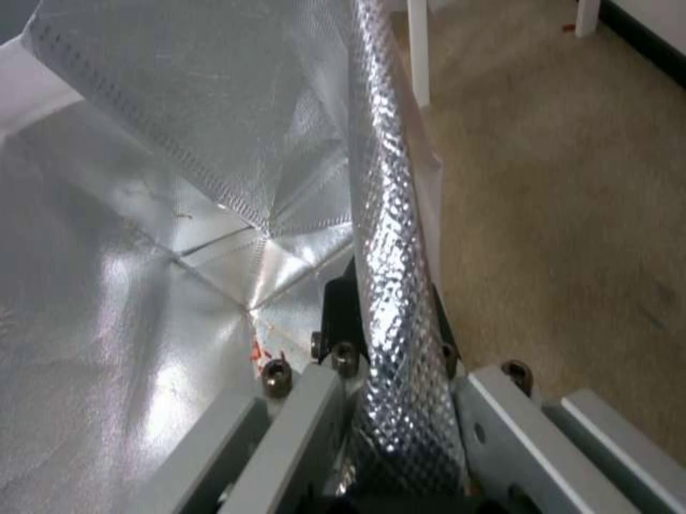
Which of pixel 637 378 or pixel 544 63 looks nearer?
pixel 637 378

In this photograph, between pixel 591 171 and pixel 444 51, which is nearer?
pixel 591 171

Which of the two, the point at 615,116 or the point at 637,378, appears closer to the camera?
the point at 637,378

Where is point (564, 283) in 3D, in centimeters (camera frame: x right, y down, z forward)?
(44.9, 3.7, 70.7)

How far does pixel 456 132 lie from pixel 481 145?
0.084 m

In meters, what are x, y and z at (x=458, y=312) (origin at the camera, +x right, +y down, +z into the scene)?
(0.242, 0.086, 0.744)

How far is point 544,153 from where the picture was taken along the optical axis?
87.7 centimetres

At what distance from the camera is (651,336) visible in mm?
615

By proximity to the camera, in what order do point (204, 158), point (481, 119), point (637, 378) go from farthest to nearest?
point (481, 119) → point (637, 378) → point (204, 158)

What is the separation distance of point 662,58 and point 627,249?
0.485 meters

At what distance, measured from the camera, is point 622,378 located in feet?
1.955

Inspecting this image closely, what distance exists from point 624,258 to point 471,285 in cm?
29.8

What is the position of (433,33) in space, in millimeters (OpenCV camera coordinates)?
(327, -628, 1283)

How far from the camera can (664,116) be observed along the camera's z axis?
0.818m

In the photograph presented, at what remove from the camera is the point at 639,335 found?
24.46 inches

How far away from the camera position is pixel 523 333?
677mm

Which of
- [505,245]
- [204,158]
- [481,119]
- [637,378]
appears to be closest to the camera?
[204,158]

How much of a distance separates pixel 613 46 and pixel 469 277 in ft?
2.298

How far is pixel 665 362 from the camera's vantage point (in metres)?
0.591

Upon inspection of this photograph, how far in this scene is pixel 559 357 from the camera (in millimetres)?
639

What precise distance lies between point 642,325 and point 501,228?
292 mm

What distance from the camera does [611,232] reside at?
72.7cm

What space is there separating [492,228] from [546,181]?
0.539ft
